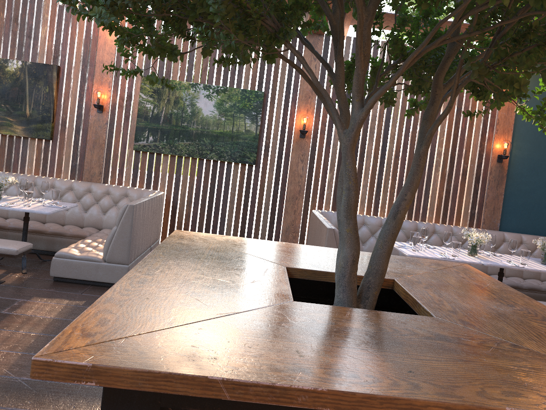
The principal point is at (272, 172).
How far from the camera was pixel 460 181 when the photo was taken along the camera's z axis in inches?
256

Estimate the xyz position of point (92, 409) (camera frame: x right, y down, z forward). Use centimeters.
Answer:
(-99, 130, 259)

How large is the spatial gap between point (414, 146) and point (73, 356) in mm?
5967

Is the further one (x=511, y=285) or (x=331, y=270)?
(x=511, y=285)

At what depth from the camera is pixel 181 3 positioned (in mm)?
1892

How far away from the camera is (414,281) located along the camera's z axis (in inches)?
88.0

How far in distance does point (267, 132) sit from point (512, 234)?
358 centimetres

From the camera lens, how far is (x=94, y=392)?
2771mm

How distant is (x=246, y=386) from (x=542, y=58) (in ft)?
4.44

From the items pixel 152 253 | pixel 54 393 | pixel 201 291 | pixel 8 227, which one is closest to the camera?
pixel 201 291

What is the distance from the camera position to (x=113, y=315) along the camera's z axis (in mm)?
1347

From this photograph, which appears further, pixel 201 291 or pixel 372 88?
pixel 372 88

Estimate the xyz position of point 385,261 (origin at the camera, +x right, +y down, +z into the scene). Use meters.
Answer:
(0.46, 0.36, 1.92)

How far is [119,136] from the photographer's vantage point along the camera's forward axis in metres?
6.37

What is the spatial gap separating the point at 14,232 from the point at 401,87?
5.23m

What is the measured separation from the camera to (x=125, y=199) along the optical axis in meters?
6.16

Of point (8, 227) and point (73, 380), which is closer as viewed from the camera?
point (73, 380)

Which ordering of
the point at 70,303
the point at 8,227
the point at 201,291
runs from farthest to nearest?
the point at 8,227 → the point at 70,303 → the point at 201,291

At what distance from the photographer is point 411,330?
5.03 feet

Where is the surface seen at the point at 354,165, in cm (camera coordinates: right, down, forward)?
(32, -3, 183)

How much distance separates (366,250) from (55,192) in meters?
3.84

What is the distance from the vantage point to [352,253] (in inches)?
73.1

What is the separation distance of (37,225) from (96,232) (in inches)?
27.2
